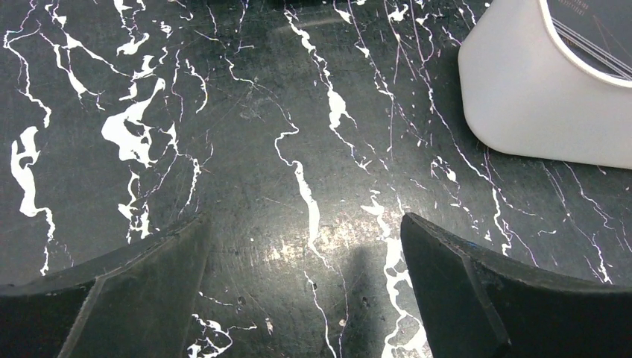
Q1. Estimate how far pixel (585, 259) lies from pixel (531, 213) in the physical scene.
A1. ~4.0 centimeters

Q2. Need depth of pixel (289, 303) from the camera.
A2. ~16.5 centimeters

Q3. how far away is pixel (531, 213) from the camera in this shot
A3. ~20.1 centimeters

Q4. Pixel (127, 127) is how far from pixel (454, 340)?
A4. ~19.2 centimeters

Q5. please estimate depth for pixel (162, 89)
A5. ~19.8 centimeters

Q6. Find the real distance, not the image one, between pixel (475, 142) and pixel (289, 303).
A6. ~15.8 centimeters

